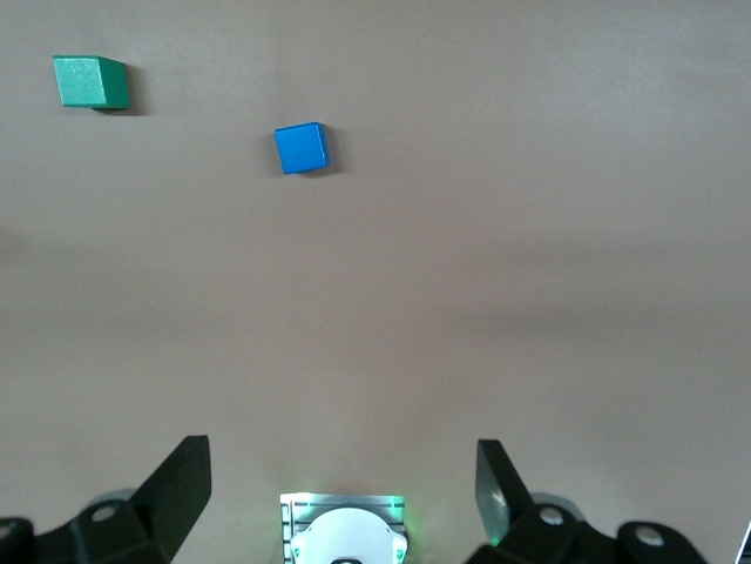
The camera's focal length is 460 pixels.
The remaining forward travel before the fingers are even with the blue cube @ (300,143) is 14.3 in.
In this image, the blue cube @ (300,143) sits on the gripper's left.
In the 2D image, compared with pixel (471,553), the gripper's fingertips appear higher.
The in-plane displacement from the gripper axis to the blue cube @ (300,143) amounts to 2.8 in to the left and 6.9 in up.
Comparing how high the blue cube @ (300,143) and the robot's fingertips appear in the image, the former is higher.
